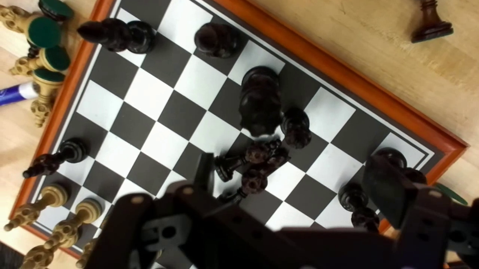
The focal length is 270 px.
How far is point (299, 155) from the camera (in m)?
0.278
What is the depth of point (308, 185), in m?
0.286
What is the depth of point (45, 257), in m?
0.289
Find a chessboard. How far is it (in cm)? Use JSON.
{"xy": [147, 105], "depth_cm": 28.1}
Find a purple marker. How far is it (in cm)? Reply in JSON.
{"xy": [20, 92], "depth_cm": 29.3}
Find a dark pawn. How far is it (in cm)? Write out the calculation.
Location: (72, 153)
Endpoints: (23, 173), (84, 145)
Size in pixels = sqrt((84 - 23)**2 + (173 - 145)**2) = 67 px
True size ~ 6.6 cm
Distance = focal length * true size / size in pixels = 270 * 6.6 / 67 = 26.6 cm
